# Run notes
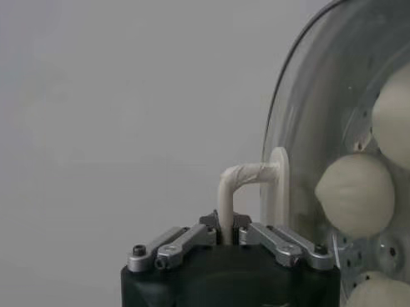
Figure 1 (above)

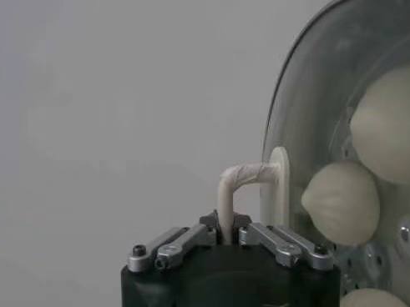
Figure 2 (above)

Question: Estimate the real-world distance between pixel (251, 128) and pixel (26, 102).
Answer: 15.7 inches.

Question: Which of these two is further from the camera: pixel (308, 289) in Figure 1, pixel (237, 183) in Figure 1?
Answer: Pixel (237, 183) in Figure 1.

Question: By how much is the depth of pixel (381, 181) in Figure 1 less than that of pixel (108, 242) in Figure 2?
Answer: 11.2 inches.

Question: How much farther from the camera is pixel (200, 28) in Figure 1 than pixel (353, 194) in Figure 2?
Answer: 11.3 inches.

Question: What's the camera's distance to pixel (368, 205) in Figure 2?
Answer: 8.4 inches.

